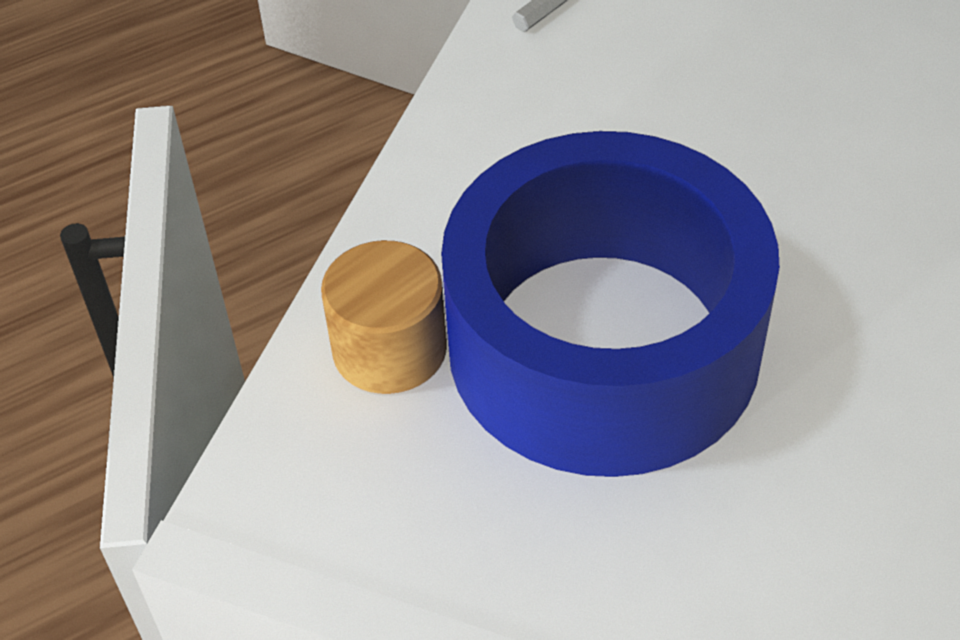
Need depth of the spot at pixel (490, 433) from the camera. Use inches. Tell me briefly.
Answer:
Roughly 18.4 in.
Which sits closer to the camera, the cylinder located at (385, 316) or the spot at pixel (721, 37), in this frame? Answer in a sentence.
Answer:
The cylinder located at (385, 316) is in front.
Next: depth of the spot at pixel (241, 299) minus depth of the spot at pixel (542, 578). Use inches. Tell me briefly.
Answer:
Approximately 12.9 in.
